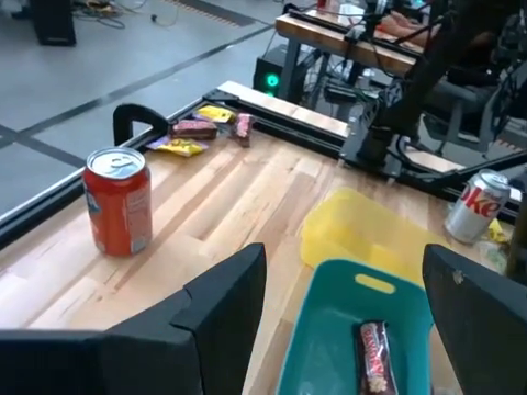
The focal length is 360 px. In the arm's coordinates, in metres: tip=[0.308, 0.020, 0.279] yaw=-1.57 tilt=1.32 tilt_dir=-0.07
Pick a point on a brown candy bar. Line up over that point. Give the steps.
Brown candy bar: at (376, 374)
Going straight down, the gripper lands: below the picture
Offset right in the picture ≈ 0.117 m
Offset up in the picture ≈ 0.117 m
Picture right, in the arm's axes = (cos(yaw), sin(yaw)) = (cos(-1.57), sin(-1.57)) = (0.001, -1.000)
Picture up, in the arm's axes = (-sin(yaw), cos(yaw)) = (1.000, 0.001)
Move = offset right × picture right + offset up × picture up = 0.117 × (0.001, -1.000) + 0.117 × (1.000, 0.001) = (0.117, -0.117) m
New position = tip + move = (0.308, 0.020) + (0.117, -0.117) = (0.425, -0.097) m
Length of the move = √(0.117² + (-0.117)²) = 0.165 m
Lined up before the move (within 0.02 m)? 0.165 ≥ 0.02, so no
